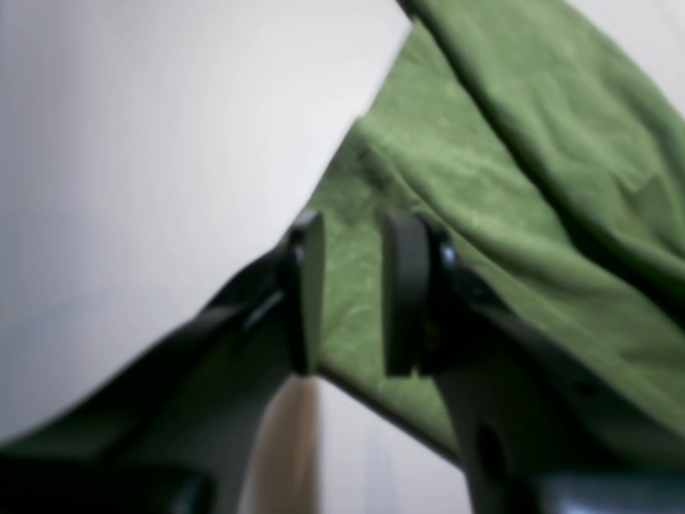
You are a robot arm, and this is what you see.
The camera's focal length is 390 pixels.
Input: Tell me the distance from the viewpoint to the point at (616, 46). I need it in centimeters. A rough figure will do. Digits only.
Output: 25
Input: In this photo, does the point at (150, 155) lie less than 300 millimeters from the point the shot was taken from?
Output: Yes
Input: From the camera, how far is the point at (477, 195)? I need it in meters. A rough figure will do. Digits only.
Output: 0.21
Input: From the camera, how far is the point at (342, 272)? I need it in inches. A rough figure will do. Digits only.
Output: 7
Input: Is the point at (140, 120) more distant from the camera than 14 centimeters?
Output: Yes
